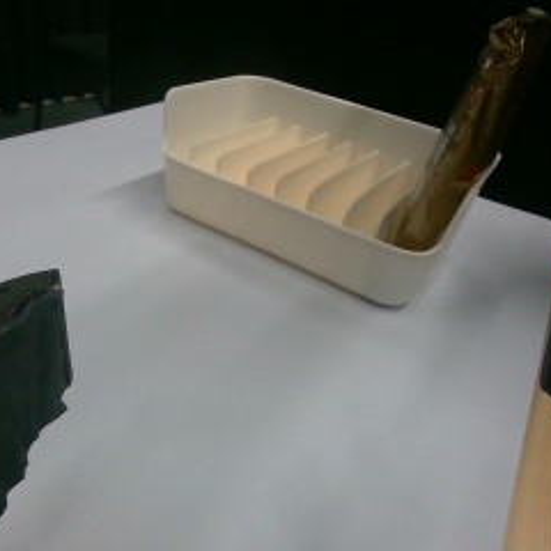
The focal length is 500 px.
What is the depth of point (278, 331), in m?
0.30
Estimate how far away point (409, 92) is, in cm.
91.8
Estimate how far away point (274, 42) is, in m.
1.09
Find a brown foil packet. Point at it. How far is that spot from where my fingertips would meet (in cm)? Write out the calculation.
Where the fingertips would meet: pixel (302, 309), depth ≈ 11.4 cm
Brown foil packet: pixel (467, 127), depth ≈ 28.8 cm
Forward = object depth − fingertip depth = 28.8 − 11.4 = 17.4 cm
Right of the fingertips ≈ 11.1 cm
Down from the fingertips ≈ -9.4 cm
Distance = √(forward² + right² + down²) = √(17.4² + 11.1² + (-9.4)²) = 22.7 cm
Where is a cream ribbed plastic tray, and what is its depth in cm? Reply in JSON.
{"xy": [290, 216], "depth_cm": 33.8}
